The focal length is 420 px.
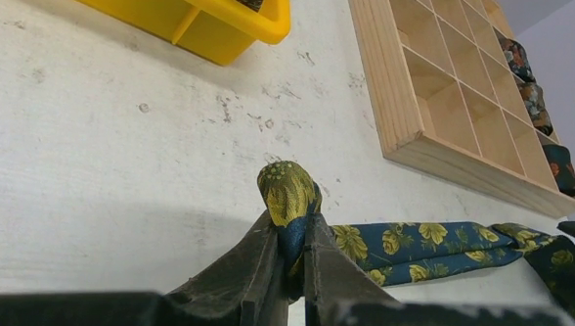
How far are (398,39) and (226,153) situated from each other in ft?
0.80

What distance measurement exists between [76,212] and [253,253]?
152 millimetres

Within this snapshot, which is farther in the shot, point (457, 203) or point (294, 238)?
point (457, 203)

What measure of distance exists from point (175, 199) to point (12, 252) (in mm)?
86

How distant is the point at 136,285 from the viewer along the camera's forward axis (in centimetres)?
22.0

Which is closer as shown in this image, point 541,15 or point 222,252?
point 222,252

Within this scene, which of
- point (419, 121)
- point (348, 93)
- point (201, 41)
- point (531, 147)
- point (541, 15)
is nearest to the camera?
point (201, 41)

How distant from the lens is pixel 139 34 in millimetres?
292

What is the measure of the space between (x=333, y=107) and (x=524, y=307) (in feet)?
1.07

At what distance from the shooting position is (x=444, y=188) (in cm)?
47.1

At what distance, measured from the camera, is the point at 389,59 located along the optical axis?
0.44 m

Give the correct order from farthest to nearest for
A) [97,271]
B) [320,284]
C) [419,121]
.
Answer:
[419,121] > [97,271] > [320,284]

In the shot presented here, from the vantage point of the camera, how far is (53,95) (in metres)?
0.24

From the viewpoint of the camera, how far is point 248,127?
12.59 inches

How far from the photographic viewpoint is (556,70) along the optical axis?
0.83 metres

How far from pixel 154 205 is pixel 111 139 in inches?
1.76

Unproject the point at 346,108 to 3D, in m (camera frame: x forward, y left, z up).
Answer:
(0.413, -0.058, 0.053)

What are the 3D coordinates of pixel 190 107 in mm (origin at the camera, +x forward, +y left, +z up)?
(293, 66, 38)

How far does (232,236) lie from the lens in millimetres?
269

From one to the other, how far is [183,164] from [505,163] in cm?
44.3

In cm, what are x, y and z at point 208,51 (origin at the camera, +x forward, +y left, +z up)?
(31.1, 5.7, 8.0)

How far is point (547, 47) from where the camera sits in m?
0.86

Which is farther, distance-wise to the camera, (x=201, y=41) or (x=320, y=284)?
(x=201, y=41)
